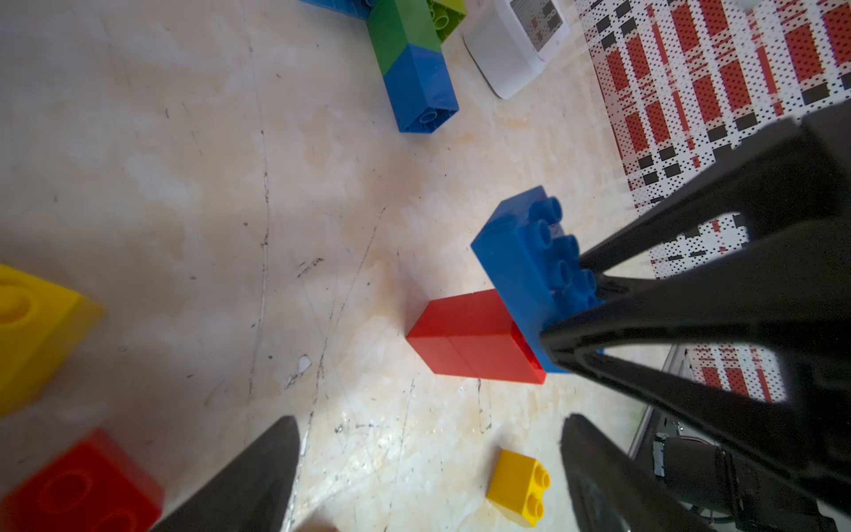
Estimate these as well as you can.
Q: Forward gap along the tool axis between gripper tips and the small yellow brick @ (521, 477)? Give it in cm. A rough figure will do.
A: About 5 centimeters
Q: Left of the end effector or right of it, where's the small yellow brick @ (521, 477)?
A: Right
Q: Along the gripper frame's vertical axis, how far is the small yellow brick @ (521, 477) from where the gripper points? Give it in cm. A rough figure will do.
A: 11 centimeters down
